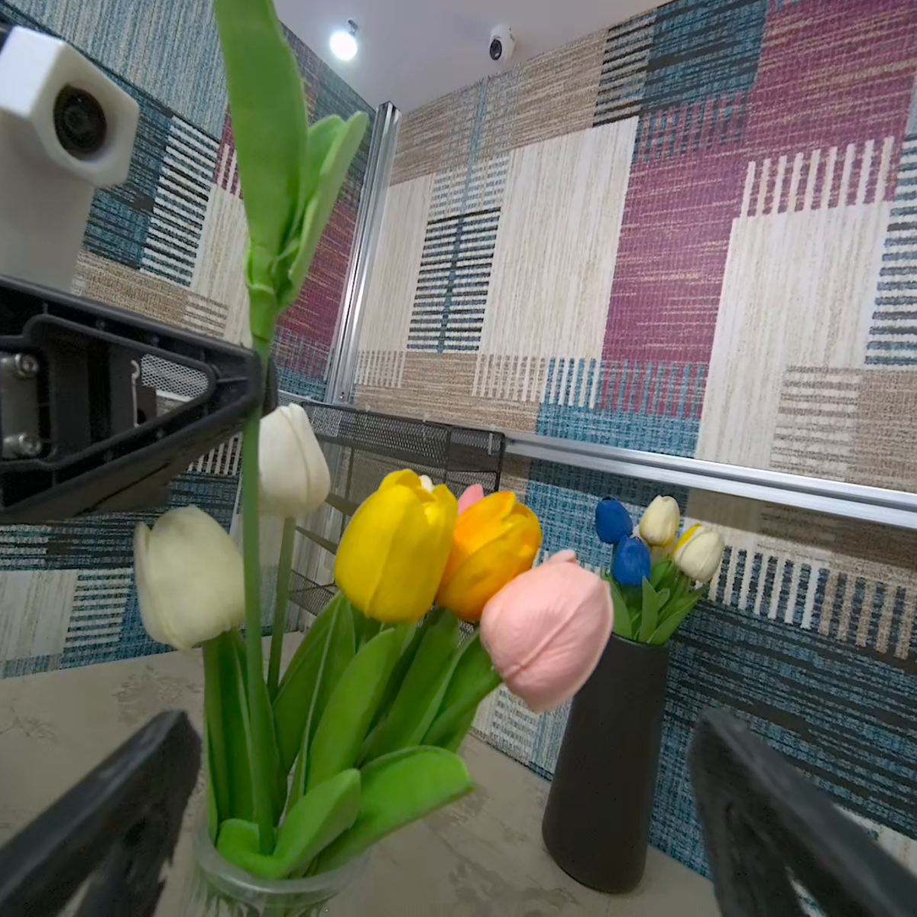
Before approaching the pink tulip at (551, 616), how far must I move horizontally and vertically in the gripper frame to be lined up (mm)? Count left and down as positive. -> -35, 27
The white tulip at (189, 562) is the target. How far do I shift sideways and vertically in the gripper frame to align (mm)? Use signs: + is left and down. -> 83, 21
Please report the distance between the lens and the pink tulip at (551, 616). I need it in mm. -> 160
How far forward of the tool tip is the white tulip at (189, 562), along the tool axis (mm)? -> 77
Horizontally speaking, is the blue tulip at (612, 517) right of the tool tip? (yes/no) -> Yes
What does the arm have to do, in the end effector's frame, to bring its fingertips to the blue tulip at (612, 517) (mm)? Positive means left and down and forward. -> -166, 187, 351
